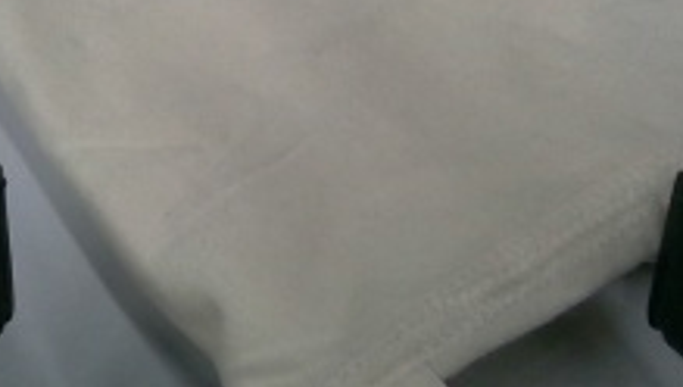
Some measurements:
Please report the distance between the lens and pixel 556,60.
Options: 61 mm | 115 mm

115 mm

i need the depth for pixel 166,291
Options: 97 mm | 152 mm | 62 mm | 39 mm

97 mm

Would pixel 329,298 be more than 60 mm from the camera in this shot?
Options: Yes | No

Yes

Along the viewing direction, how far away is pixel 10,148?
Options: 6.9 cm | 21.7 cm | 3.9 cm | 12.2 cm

12.2 cm

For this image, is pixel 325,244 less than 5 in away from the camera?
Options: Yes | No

Yes

